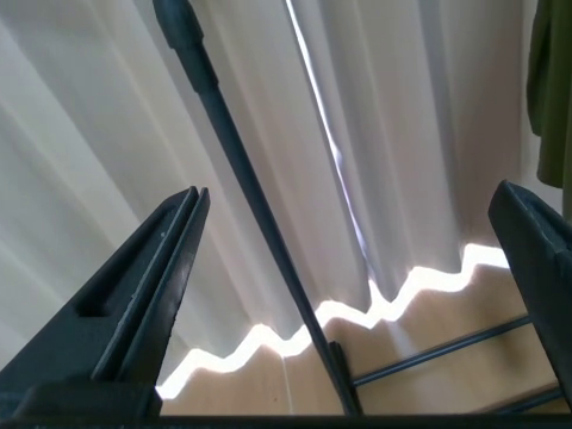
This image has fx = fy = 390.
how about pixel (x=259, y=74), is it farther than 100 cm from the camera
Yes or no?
No
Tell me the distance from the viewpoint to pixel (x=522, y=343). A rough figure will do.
About 80 cm
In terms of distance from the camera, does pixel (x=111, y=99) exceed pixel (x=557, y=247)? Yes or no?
Yes
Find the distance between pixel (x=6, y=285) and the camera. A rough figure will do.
About 79 cm
